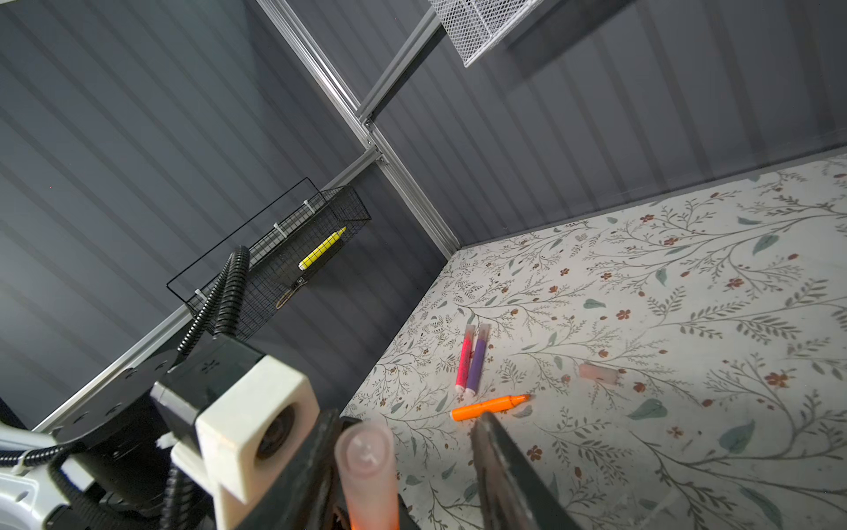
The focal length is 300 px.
Tap the orange pen located at column 510, row 402 on its side nearest the pale pink pen cap located at column 366, row 459. Does it scoot left or right as the camera sees it? -> right
A rangefinder aimed at the orange pen located at column 510, row 402 accidentally measured the pale pink pen cap located at column 366, row 459 instead. Is the resulting reading for the orange pen located at column 510, row 402 too high or too low? -> too low
Splitting the picture with one vertical line so the pale pink pen cap located at column 366, row 459 and the orange pen located at column 510, row 402 land on different sides, which side gets the orange pen located at column 510, row 402: left or right? -> right
Would the lens need a shorter focus distance for the pale pink pen cap located at column 366, row 459 than for the orange pen located at column 510, row 402? -> yes
